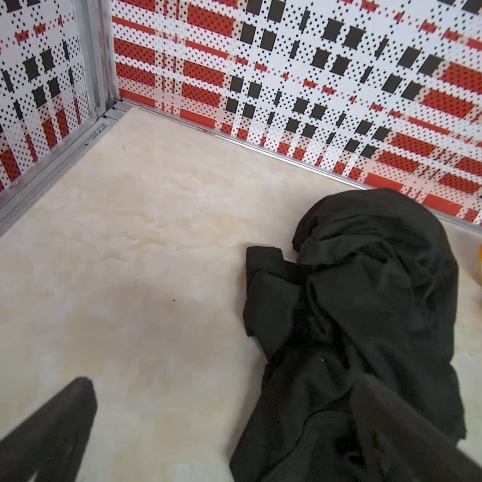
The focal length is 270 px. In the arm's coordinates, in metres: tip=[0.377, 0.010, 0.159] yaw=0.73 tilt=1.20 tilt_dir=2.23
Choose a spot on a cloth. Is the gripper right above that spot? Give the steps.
Cloth: pixel (345, 313)
Spot straight below the gripper: (185, 449)
Error right in the picture ≈ 0.109 m
Error up in the picture ≈ 0.070 m
Picture right, in the arm's axes = (cos(yaw), sin(yaw)) = (cos(0.73), sin(0.73)) = (0.745, 0.667)
Picture up, in the arm's axes = (-sin(yaw), cos(yaw)) = (-0.667, 0.745)
Move = error right · picture right + error up · picture up = 0.109 · (0.745, 0.667) + 0.070 · (-0.667, 0.745) = (0.035, 0.125) m
Goal = tip + move = (0.377, 0.010) + (0.035, 0.125) = (0.412, 0.135) m
Distance to move = √(0.035² + 0.125²) = 0.130 m
Lined up (within 0.02 m)? 0.130 ≥ 0.02, so no
